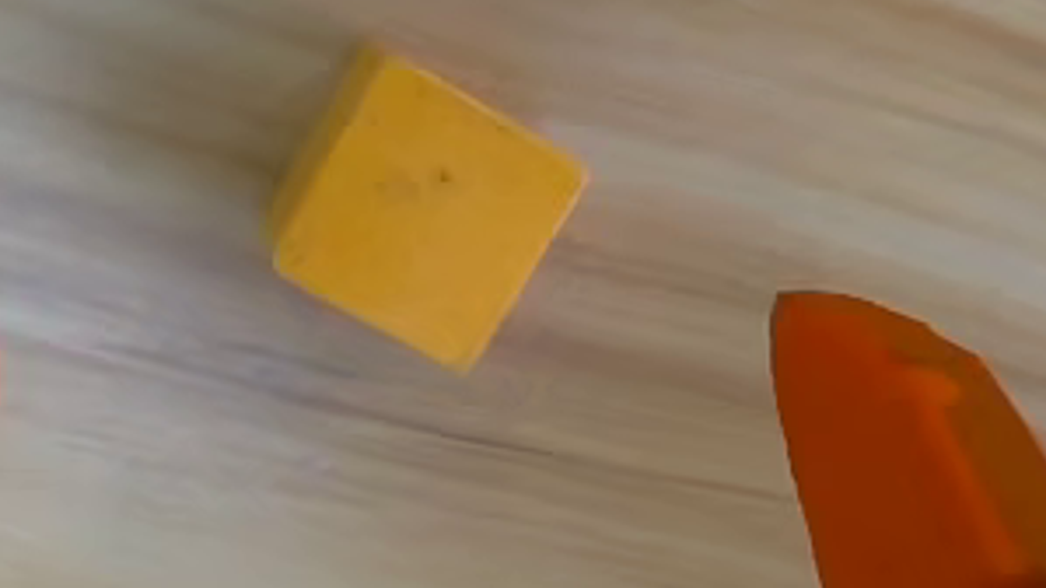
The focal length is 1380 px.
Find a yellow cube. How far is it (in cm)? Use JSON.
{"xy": [418, 204], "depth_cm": 22.3}
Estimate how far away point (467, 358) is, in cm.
23.0
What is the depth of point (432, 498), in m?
0.278
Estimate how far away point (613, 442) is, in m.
0.278
